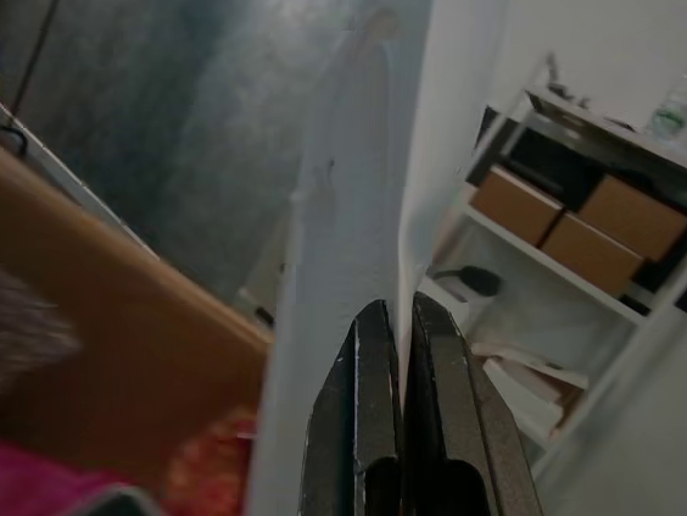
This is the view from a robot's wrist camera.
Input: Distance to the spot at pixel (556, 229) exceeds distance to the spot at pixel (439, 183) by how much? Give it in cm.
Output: 101.5 cm
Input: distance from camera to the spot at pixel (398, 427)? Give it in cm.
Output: 6.7 cm
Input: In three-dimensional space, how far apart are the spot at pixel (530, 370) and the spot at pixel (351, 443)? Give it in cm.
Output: 117.6 cm
